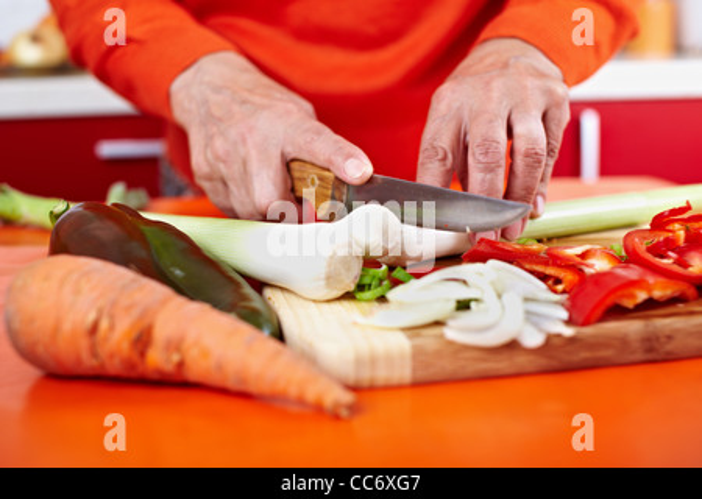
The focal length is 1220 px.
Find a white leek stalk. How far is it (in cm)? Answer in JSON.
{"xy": [309, 248], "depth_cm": 97.9}
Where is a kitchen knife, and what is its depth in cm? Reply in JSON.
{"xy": [404, 200], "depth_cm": 103.5}
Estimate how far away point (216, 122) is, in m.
1.194
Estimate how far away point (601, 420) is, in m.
0.829
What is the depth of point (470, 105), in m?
1.112
